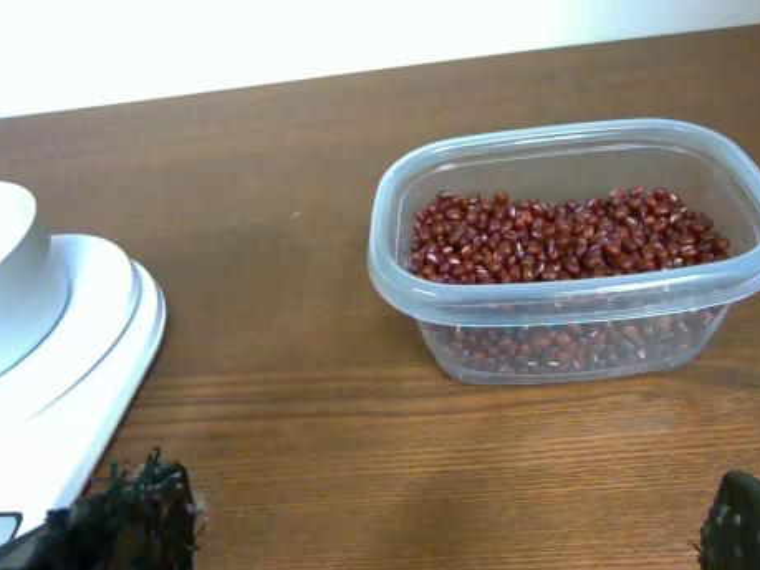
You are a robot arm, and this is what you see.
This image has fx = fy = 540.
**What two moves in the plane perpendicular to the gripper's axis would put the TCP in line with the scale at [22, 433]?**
19 centimetres left, then 8 centimetres down

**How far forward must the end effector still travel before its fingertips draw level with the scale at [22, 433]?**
roughly 11 centimetres

